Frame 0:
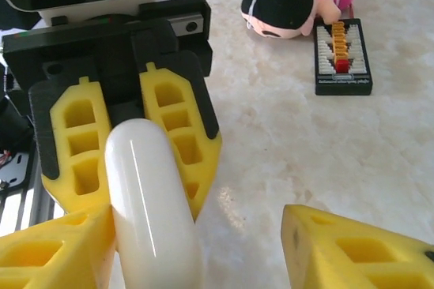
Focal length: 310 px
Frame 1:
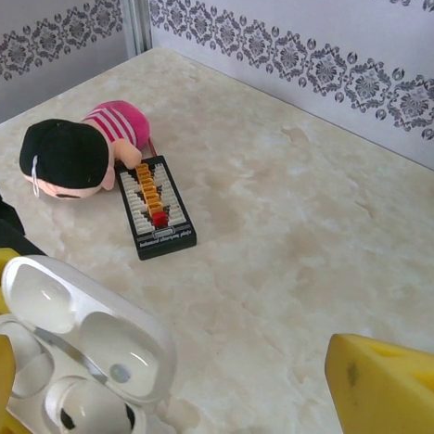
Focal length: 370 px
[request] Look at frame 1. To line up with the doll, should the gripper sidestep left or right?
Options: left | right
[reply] left
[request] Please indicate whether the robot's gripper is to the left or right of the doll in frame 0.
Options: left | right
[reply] left
